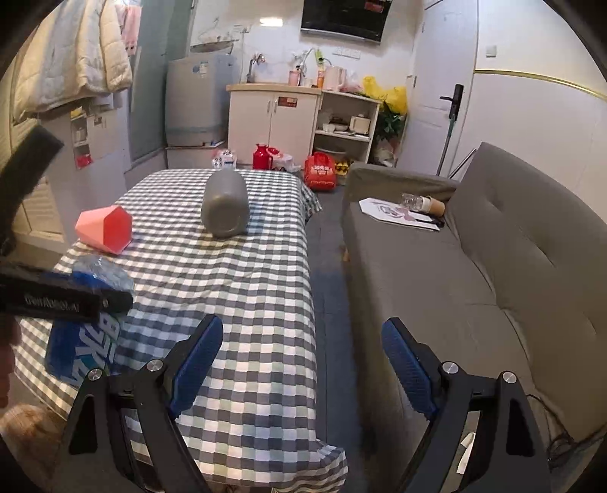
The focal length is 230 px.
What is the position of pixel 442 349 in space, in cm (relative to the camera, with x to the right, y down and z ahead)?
(32.0, 21.6, 43.9)

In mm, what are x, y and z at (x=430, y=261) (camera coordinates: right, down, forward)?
(427, 20, 708)

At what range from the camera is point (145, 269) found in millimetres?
252

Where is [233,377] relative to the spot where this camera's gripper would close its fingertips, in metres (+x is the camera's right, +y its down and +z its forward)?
(-0.060, 0.066, 0.042)

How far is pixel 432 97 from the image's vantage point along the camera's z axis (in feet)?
4.146

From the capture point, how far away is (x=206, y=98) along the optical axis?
1436 mm

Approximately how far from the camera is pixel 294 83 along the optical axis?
155.4 cm

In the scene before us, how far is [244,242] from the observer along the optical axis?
1.039 feet

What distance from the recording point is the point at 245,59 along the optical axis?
61.16 inches

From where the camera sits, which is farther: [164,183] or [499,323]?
[499,323]

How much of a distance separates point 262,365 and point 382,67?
2471mm

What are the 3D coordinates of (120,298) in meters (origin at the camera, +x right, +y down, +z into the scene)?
(-0.142, 0.034, 0.139)

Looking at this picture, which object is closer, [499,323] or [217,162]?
[499,323]

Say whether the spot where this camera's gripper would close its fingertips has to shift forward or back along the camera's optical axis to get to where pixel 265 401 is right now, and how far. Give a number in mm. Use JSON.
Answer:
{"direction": "forward", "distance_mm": 27}

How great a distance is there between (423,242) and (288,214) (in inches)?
24.39

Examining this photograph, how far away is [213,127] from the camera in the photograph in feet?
5.300

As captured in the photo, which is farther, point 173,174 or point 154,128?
point 154,128

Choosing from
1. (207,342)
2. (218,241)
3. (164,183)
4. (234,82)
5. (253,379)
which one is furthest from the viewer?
(234,82)

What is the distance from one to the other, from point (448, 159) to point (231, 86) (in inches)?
65.99

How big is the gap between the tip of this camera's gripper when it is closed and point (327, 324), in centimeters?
74.5

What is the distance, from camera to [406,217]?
0.920 metres

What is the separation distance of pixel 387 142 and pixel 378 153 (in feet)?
0.463

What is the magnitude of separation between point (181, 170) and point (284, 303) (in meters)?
0.504

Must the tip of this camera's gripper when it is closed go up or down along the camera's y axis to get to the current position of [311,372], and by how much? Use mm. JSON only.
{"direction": "down", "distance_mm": 68}

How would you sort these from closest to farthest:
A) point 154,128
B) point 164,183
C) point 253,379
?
1. point 253,379
2. point 164,183
3. point 154,128

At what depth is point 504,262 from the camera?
0.584 meters

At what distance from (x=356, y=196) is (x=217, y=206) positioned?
33.30 inches
